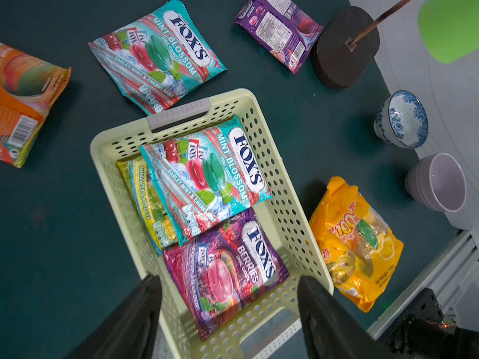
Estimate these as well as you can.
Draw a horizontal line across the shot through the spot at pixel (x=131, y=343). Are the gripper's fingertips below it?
No.
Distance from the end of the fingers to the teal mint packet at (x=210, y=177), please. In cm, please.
18.8 cm.
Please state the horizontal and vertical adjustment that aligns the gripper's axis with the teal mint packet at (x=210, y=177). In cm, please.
Left 2.7 cm, down 4.0 cm.
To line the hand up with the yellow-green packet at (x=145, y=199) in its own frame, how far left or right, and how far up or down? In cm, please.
Left 11.2 cm, down 6.1 cm.
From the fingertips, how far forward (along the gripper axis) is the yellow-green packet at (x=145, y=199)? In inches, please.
6.4 in.
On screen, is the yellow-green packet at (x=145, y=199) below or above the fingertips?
Above.
